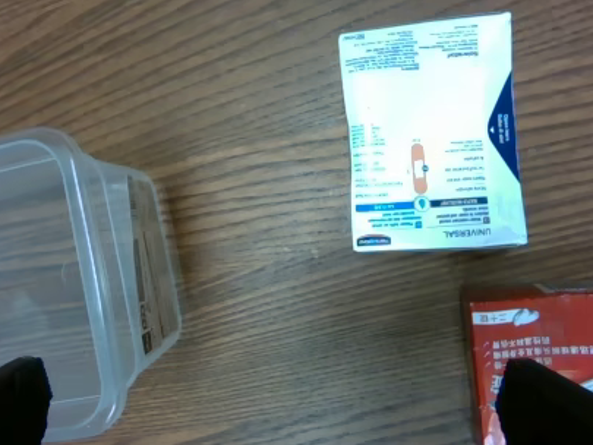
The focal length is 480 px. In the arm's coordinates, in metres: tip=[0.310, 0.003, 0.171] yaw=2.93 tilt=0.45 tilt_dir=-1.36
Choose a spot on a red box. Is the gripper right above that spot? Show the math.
Red box: at (561, 324)
Where the gripper would land: (329, 265)
Gap right in the image ≈ 0.111 m
Gap up in the image ≈ -0.019 m
Image right, in the arm's axes = (cos(yaw), sin(yaw)) = (cos(2.93), sin(2.93)) = (-0.978, 0.210)
Image up, in the arm's axes = (-sin(yaw), cos(yaw)) = (-0.210, -0.978)
Move = gap right * image right + gap up * image up = 0.111 * (-0.978, 0.210) + (-0.019) * (-0.210, -0.978) = (-0.105, 0.042) m
Goal = tip + move = (0.310, 0.003) + (-0.105, 0.042) = (0.205, 0.045) m
Length of the move = sqrt((-0.105)^2 + 0.042^2) = 0.113 m
Lined up (within 0.02 m)? 0.113 >= 0.02, so no
